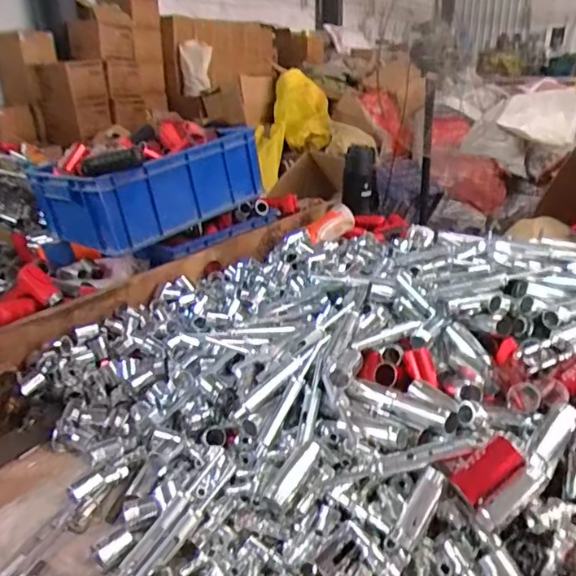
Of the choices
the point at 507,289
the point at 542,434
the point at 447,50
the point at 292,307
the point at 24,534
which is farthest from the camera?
the point at 447,50

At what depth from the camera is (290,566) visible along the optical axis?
450mm

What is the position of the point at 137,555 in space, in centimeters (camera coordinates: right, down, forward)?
(-14.2, 25.4, 48.5)

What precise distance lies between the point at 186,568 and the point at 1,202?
151.8 cm

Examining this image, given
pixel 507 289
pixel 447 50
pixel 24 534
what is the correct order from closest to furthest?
1. pixel 24 534
2. pixel 507 289
3. pixel 447 50

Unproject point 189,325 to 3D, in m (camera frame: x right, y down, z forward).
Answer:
(-0.161, 0.061, 0.830)

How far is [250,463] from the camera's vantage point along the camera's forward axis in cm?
56.7

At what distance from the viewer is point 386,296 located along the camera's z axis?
68.3 cm

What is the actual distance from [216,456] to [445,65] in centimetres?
198.7

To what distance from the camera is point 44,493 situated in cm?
56.8

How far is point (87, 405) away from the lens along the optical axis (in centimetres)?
69.9

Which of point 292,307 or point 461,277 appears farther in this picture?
point 292,307

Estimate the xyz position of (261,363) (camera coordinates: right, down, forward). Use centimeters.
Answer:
(-3.2, 9.0, 61.3)

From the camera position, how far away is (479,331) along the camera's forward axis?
63.5 cm

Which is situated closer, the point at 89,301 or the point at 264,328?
the point at 264,328

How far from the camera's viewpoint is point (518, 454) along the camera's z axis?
44.1 cm

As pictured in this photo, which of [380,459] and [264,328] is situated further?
[264,328]

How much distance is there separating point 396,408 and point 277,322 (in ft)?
0.79

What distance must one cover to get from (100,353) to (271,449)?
37.5 cm

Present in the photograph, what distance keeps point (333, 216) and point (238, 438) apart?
71.3 centimetres

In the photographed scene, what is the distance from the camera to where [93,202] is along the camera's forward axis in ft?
3.03

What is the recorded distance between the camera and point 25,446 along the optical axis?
648 mm

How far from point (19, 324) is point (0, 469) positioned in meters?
0.22
